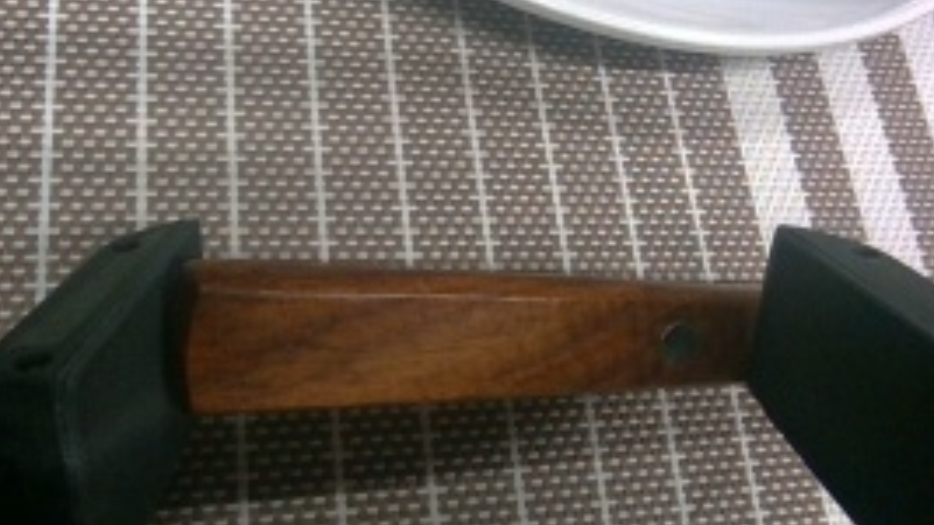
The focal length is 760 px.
**Width of the wooden handle please. Measure in millimeters. Format: JSON**
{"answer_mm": 13}

**Quick question, how long is the wooden handle, in millimeters? Format: JSON**
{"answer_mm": 65}

**how far away is the wooden handle from the camera in this shot
Measure in millimeters. Format: JSON**
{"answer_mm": 77}

